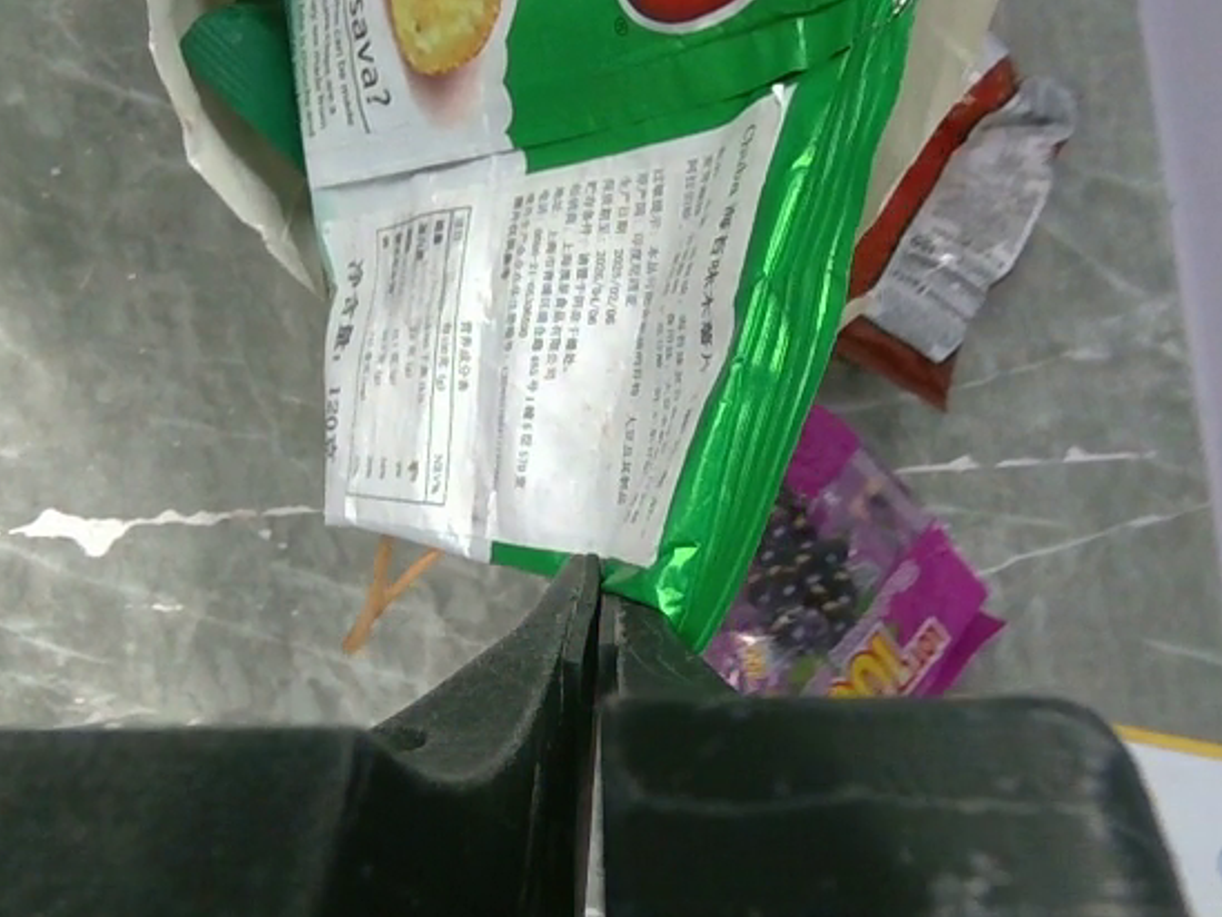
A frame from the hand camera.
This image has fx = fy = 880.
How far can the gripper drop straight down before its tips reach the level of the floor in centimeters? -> 25.3 cm
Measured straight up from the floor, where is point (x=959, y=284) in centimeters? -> 6.5 cm
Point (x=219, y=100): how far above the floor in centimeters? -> 16.0 cm
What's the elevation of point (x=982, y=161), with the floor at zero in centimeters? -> 5.0 cm
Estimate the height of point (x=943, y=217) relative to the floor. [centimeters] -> 6.0 cm
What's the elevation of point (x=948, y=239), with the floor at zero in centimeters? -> 6.4 cm
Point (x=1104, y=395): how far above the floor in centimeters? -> 0.0 cm
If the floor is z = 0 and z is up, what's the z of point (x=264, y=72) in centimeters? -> 16.7 cm
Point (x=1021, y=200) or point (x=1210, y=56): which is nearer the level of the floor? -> point (x=1210, y=56)
